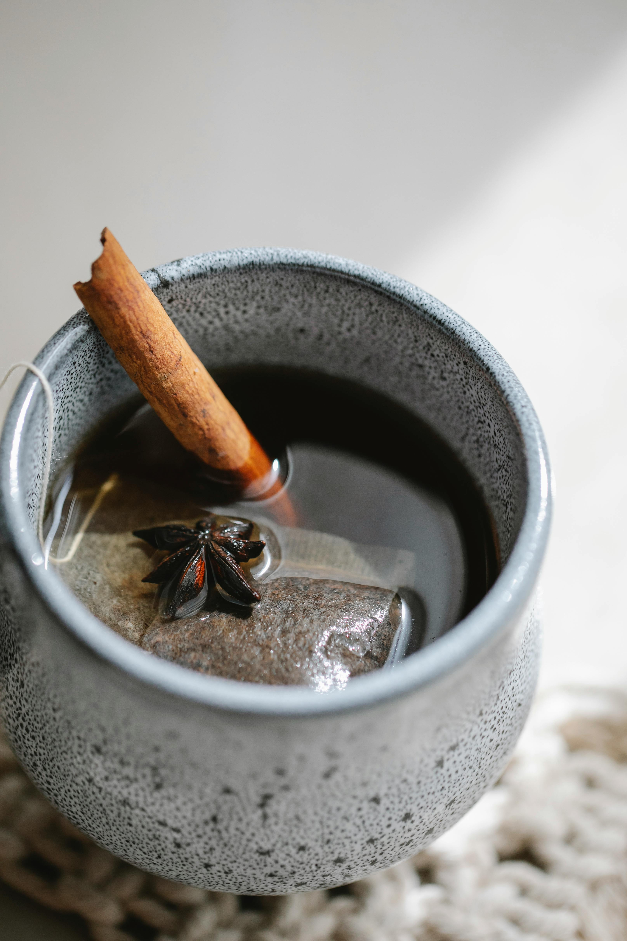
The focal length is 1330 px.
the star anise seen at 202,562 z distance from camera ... 0.221 m.
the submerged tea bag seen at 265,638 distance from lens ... 0.205 m.
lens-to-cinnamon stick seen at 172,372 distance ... 0.220 m.
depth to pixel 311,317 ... 0.234 m.
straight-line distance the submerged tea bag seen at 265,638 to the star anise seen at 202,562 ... 0.022 m.
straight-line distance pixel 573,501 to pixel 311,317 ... 0.098 m.
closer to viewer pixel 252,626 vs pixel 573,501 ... Pixel 252,626.
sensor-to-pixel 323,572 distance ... 0.228 m.
